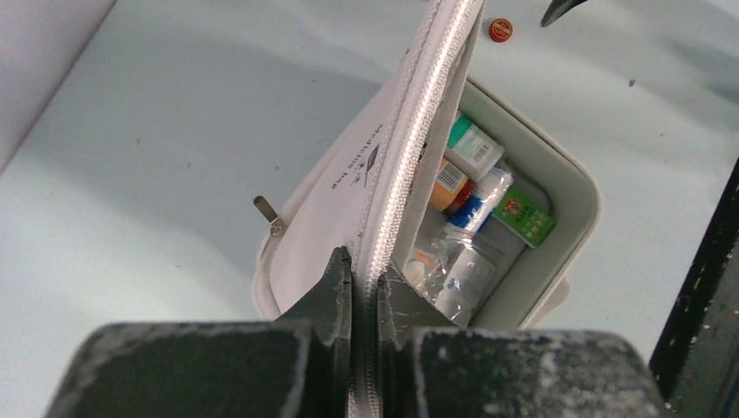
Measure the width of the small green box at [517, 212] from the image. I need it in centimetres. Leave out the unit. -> 3.6
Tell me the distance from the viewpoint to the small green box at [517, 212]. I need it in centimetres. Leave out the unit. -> 38.4
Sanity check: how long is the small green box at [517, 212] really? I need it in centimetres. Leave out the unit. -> 5.6
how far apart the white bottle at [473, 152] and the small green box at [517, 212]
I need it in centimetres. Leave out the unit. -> 7.8
